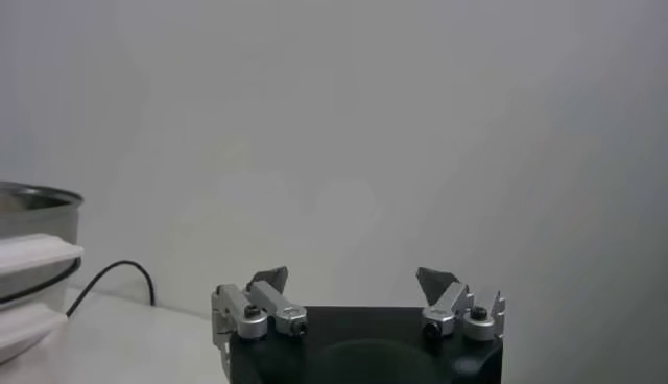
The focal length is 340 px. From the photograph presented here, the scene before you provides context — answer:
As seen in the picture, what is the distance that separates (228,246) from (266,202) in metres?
0.107

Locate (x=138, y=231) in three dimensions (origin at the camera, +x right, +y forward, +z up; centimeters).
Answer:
(-37.4, 63.7, -7.0)

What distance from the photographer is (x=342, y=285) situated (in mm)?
560

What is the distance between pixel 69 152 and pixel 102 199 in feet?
0.393

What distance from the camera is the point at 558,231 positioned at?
1.619ft

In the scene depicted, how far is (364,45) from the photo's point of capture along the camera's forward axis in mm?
542

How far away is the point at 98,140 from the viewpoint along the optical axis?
651mm

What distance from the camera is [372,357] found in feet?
0.420

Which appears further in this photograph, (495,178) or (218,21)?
(218,21)

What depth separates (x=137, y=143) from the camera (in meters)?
0.633

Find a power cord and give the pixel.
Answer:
[96,279]

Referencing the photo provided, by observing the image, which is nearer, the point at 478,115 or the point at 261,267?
the point at 478,115

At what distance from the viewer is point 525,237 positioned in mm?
503

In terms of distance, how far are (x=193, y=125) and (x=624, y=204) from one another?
27.03 inches

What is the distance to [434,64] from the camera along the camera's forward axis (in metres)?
0.521

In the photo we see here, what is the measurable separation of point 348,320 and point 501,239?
430mm

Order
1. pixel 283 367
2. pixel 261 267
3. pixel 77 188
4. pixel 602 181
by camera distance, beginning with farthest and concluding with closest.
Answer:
pixel 77 188 > pixel 261 267 > pixel 602 181 > pixel 283 367

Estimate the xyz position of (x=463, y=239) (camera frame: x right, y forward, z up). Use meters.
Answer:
(0.192, 0.520, -0.070)
